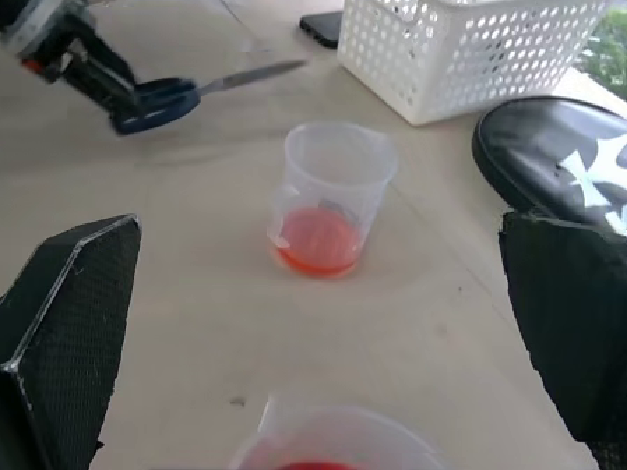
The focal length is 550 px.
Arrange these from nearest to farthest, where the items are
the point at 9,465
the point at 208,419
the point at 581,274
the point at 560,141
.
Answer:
the point at 9,465, the point at 581,274, the point at 208,419, the point at 560,141

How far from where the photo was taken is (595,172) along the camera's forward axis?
0.494 metres

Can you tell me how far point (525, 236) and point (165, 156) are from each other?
1.263ft

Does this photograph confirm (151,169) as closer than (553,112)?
Yes

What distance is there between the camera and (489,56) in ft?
1.741

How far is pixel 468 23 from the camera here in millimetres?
491

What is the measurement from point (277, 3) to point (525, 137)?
378mm

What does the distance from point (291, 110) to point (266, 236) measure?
17.1 centimetres

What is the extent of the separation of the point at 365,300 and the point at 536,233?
291 millimetres

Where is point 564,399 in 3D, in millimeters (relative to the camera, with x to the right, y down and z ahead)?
(37, 24, 86)

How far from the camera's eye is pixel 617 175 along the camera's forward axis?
0.494 metres

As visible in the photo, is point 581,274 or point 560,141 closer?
point 581,274

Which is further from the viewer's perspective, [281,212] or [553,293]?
[281,212]

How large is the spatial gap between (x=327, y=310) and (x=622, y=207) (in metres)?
0.266

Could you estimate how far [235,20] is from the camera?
2.164 ft

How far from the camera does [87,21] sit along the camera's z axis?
1.316 ft

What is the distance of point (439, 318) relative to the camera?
1.250 feet

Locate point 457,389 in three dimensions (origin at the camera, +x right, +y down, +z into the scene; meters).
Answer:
(0.085, 0.092, 0.342)

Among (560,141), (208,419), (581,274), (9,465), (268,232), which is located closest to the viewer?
(9,465)

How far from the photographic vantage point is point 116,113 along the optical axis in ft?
1.418

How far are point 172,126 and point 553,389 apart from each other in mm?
434

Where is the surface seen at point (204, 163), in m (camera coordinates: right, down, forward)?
(-0.090, -0.059, 0.448)

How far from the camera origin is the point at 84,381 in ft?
0.240
